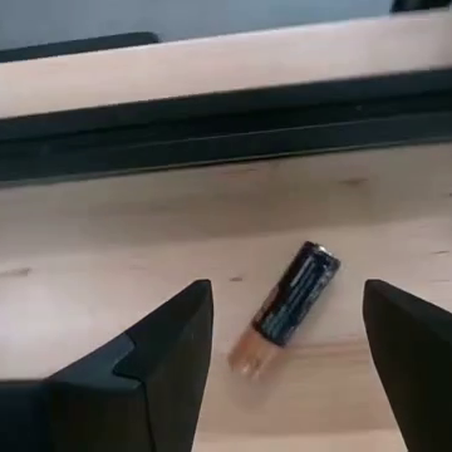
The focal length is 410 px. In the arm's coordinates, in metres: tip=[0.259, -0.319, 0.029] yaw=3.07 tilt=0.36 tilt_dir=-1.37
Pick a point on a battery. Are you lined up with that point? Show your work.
Battery: pixel (286, 308)
Where the gripper would land: (296, 283)
Error right in the picture ~ -0.003 m
Error up in the picture ~ -0.008 m
Picture right, in the arm's axes = (cos(yaw), sin(yaw)) = (cos(3.07), sin(3.07)) = (-0.997, 0.072)
Picture up, in the arm's axes = (-sin(yaw), cos(yaw)) = (-0.072, -0.997)
Move = error right * picture right + error up * picture up = -0.003 * (-0.997, 0.072) + (-0.008) * (-0.072, -0.997) = (0.004, 0.008) m
Goal = tip + move = (0.259, -0.319) + (0.004, 0.008) = (0.263, -0.311) m
Length of the move = sqrt(0.004**2 + 0.008**2) = 0.009 m
Lined up (within 0.02 m)? 0.009 < 0.02, so yes
